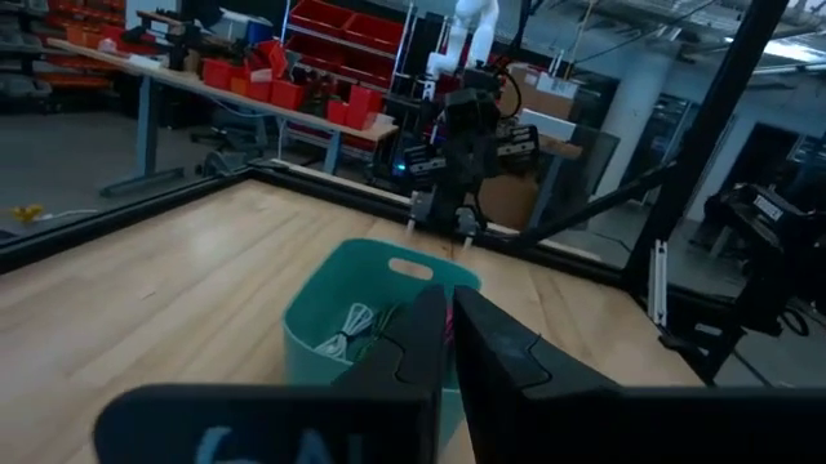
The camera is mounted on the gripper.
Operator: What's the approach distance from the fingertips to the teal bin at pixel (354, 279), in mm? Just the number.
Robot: 294
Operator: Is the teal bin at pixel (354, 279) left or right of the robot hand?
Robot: left
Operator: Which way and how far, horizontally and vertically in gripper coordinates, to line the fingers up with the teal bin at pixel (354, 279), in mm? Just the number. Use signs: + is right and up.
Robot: [-75, -134]
